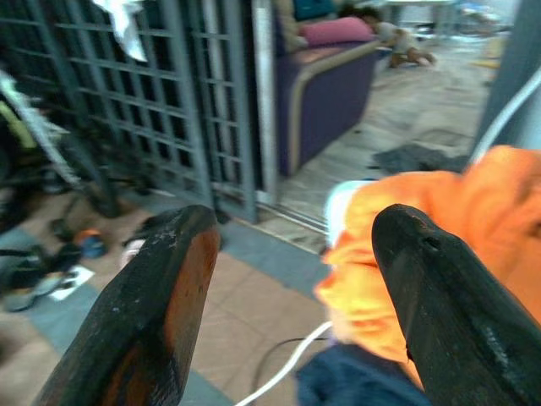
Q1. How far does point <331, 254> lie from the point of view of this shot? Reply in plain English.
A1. The camera sees point <331, 254> at a depth of 296 mm.

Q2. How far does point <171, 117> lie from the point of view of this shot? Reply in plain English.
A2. The camera sees point <171, 117> at a depth of 1271 mm.

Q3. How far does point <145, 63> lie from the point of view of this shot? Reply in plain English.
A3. The camera sees point <145, 63> at a depth of 1190 mm.

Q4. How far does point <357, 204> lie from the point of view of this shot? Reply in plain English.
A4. The camera sees point <357, 204> at a depth of 311 mm.

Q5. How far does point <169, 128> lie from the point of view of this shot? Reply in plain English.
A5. The camera sees point <169, 128> at a depth of 1293 mm.

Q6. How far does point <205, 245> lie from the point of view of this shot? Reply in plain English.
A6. The camera sees point <205, 245> at a depth of 90 mm.

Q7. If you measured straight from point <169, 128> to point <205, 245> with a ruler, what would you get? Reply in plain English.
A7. The direct distance between point <169, 128> and point <205, 245> works out to 1291 mm.

